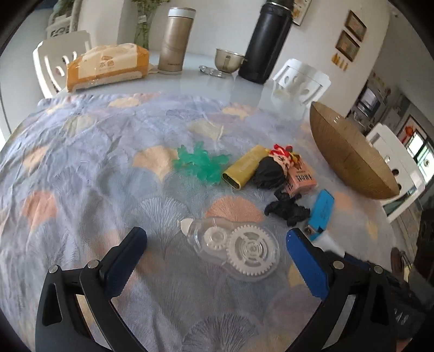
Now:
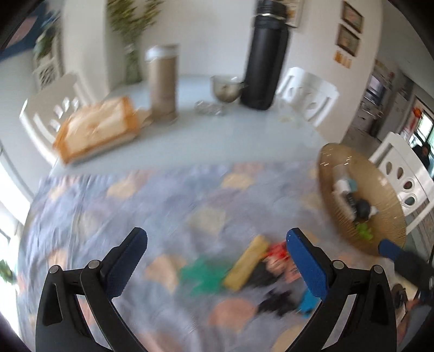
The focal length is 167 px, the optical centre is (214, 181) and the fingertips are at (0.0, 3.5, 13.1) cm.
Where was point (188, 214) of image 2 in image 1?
[188, 122]
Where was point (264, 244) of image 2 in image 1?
[266, 150]
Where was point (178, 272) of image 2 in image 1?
[173, 161]
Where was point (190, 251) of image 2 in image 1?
[188, 146]
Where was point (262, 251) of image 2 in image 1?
[264, 155]
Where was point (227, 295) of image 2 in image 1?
[228, 191]
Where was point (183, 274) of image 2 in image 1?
[178, 163]
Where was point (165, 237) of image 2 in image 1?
[163, 134]
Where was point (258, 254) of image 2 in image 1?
[260, 157]
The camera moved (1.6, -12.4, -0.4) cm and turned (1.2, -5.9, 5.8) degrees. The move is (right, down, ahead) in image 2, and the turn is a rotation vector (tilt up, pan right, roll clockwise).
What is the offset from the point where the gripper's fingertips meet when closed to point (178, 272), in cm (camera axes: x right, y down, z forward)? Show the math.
Same point in image 1: (173, 161)
Lens distortion: too large to triangulate
Depth: about 17.7 cm
Right of the camera: about -4.4 cm
Down from the camera: about 11.0 cm
Offset = (right, down, depth) - fingertips = (-4.4, 11.0, 17.7) - (0.0, 3.5, 13.1) = (-4.4, 7.5, 4.6) cm
Between the fingers? no
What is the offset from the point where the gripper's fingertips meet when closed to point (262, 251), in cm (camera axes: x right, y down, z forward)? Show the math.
Same point in image 1: (264, 155)
Lens distortion: too large to triangulate
Depth: about 19.1 cm
Right of the camera: about 5.9 cm
Down from the camera: about 8.9 cm
Offset = (right, down, depth) - fingertips = (5.9, 8.9, 19.1) - (0.0, 3.5, 13.1) = (5.9, 5.4, 6.0) cm
Between the fingers? no
